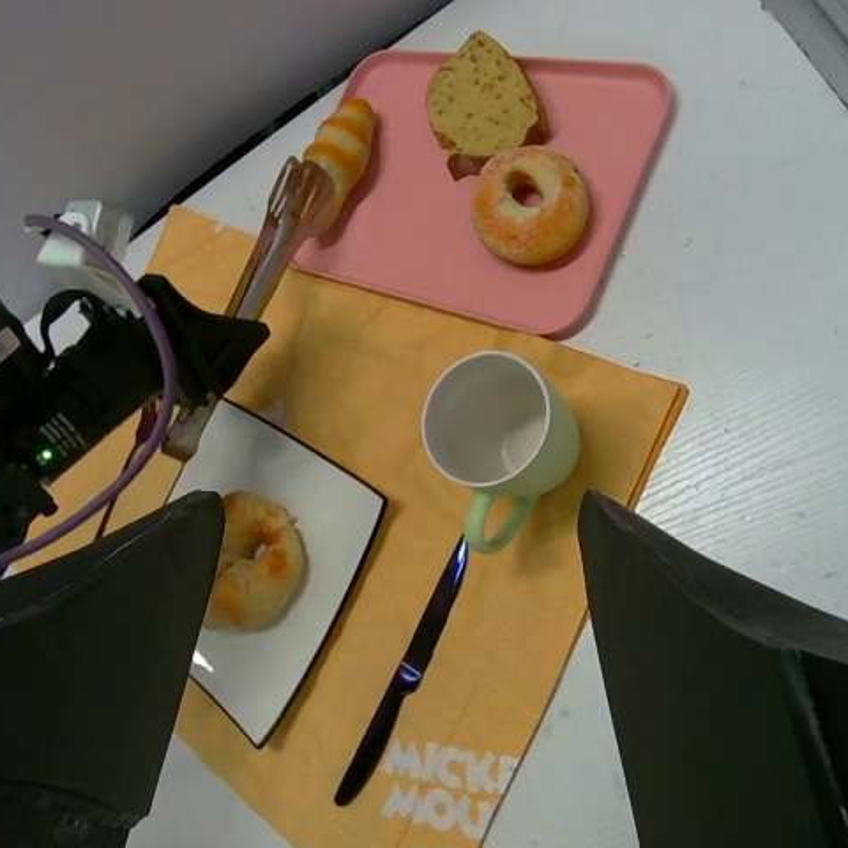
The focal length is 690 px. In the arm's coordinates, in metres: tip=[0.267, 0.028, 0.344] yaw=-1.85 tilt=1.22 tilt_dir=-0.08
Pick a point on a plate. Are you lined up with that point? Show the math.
Plate: pixel (253, 670)
Spot straight below the gripper: (670, 594)
Error right in the image ~ -0.317 m
Error up in the image ~ -0.055 m
Image right, in the arm's axes = (cos(yaw), sin(yaw)) = (cos(-1.85), sin(-1.85)) = (-0.276, -0.961)
Image up, in the arm's axes = (-sin(yaw), cos(yaw)) = (0.961, -0.276)
Move = error right * image right + error up * image up = -0.317 * (-0.276, -0.961) + (-0.055) * (0.961, -0.276) = (0.035, 0.320) m
New position = tip + move = (0.267, 0.028) + (0.035, 0.320) = (0.302, 0.348) m
Length of the move = sqrt(0.035**2 + 0.320**2) = 0.322 m
Lined up (within 0.02 m)? 0.322 >= 0.02, so no
